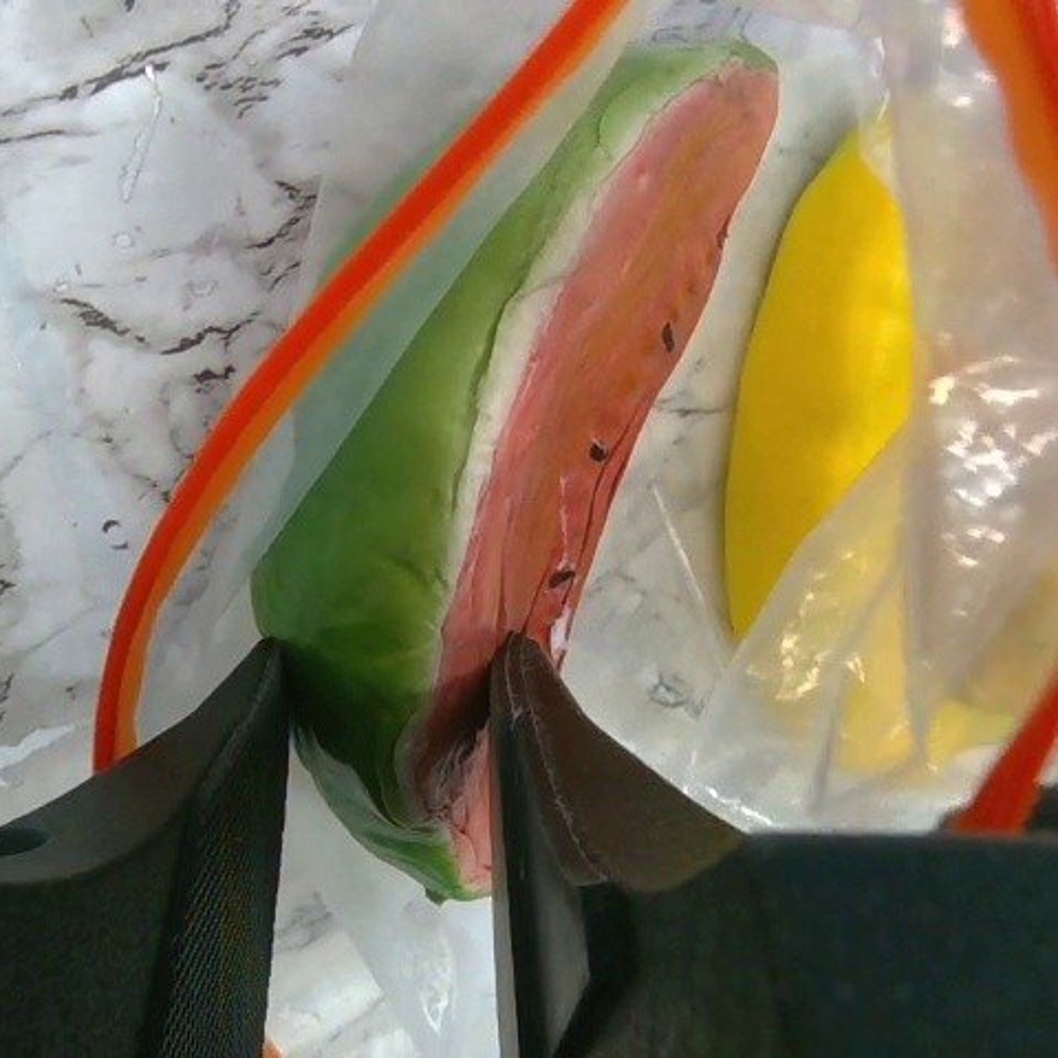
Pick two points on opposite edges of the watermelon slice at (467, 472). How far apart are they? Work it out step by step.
Actual span: about 11.1 cm
Edge pixels: (339, 815), (622, 57)
Apparent span = sqrt((622 - 339)^2 + (815 - 57)^2) = 809 px
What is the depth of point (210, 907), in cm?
8.9
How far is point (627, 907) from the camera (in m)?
0.051
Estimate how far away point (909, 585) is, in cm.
21.6
